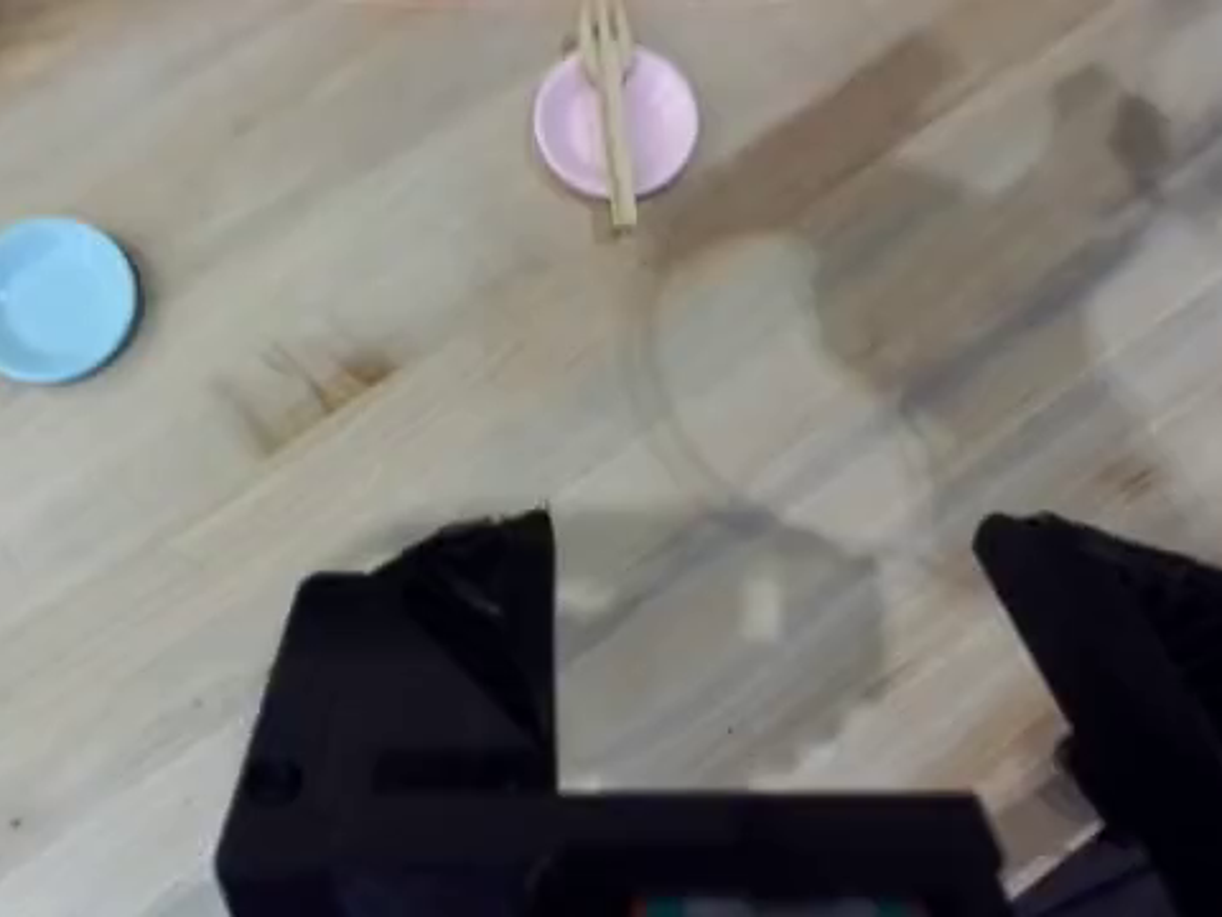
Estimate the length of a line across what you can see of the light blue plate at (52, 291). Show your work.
Real size ≈ 7.8 cm
Opposite edges: (50, 220), (50, 383)
Size in pixels = 383 - 220 = 163 px
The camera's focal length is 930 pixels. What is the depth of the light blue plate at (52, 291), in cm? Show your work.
Depth = focal length × real size / size in pixels = 930 × 7.8 / 163 = 44.5 cm
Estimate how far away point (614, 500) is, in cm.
43.3
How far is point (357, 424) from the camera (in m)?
0.43
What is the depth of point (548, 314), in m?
0.45
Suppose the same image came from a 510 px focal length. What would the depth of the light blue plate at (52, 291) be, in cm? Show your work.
Depth = focal length × real size / size in pixels = 510 × 7.8 / 163 = 24.4 cm
